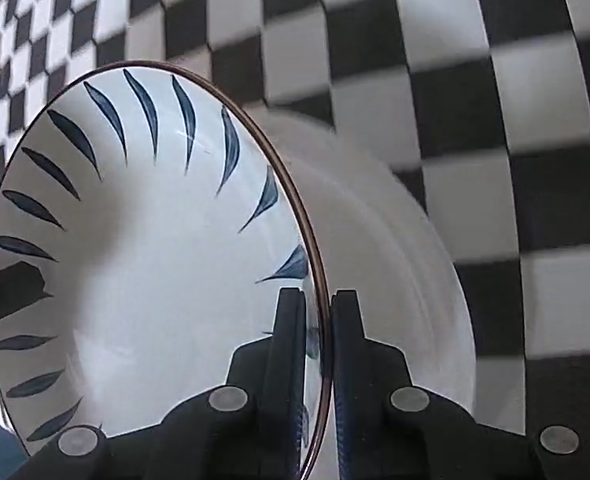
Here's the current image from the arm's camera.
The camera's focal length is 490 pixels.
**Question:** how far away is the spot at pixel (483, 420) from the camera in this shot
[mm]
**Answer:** 190 millimetres

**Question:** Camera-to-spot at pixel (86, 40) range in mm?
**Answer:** 325 millimetres

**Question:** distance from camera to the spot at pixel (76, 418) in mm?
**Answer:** 193 millimetres

